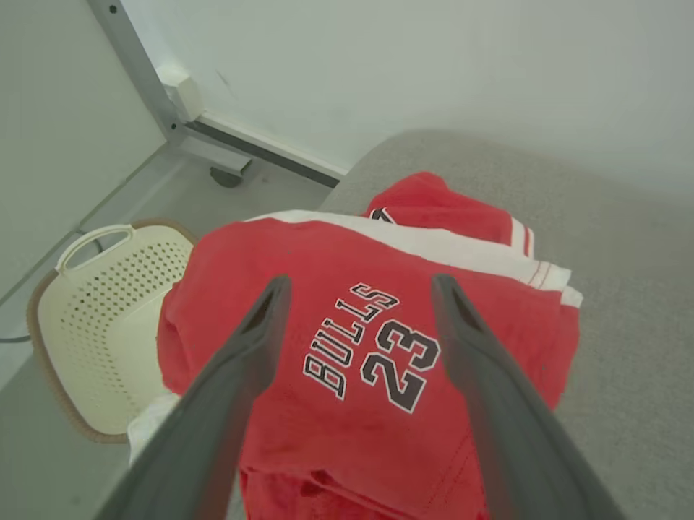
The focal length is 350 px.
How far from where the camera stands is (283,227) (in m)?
0.230

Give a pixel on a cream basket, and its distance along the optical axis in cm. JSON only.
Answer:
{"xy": [112, 318], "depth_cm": 61.9}

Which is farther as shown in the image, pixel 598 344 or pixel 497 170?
pixel 497 170

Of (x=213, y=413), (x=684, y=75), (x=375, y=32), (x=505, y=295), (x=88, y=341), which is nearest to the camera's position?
(x=213, y=413)

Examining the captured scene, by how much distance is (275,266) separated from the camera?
20.6 centimetres

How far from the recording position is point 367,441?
14.6 centimetres

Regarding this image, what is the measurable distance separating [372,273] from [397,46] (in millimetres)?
372

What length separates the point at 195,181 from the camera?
2.567 ft

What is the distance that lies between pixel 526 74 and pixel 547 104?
4.4 centimetres

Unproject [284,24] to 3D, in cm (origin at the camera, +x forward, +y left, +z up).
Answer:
(48.8, 8.5, 32.5)

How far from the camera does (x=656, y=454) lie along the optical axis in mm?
176

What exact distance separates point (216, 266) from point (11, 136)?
0.586 meters

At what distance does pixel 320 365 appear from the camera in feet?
0.544

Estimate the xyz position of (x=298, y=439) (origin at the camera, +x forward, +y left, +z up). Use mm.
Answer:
(151, 21, -80)

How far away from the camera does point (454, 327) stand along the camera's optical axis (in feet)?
0.281

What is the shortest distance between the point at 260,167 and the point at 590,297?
0.685m

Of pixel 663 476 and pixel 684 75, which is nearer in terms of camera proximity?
pixel 663 476

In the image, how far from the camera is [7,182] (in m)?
0.561
